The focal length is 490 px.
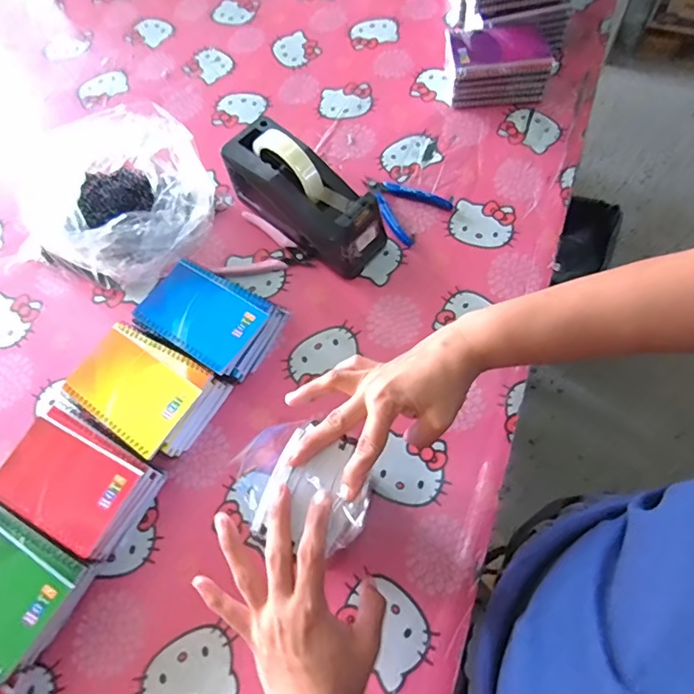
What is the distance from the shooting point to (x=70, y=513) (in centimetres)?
45.5

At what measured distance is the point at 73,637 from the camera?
18.04 inches

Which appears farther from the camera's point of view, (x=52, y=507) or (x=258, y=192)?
(x=258, y=192)

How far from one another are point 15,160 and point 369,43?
1.860ft

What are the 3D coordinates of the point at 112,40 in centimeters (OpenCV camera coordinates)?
(-39.8, -52.2, 81.7)

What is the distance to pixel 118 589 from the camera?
1.545ft

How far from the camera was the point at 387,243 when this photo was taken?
0.610m

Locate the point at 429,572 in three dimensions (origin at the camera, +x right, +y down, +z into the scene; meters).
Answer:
(0.077, 0.208, 0.458)

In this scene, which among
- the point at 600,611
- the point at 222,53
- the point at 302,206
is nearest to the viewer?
the point at 600,611

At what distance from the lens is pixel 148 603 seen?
18.36 inches

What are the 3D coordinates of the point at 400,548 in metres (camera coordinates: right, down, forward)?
(0.051, 0.190, 0.467)

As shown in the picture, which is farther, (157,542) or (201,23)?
(201,23)

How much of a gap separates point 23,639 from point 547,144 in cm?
78.6

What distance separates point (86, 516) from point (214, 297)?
245 mm

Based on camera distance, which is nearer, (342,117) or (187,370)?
(187,370)

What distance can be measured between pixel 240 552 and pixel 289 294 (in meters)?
0.315

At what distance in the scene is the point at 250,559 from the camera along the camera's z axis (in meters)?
0.352

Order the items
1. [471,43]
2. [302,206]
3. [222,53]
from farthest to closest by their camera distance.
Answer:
[222,53]
[471,43]
[302,206]

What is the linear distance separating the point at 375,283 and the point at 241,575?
35.5 centimetres

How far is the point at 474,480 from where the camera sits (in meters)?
0.489

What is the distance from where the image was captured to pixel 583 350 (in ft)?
1.156

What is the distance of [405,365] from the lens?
0.365 m

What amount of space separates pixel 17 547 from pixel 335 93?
0.686 m
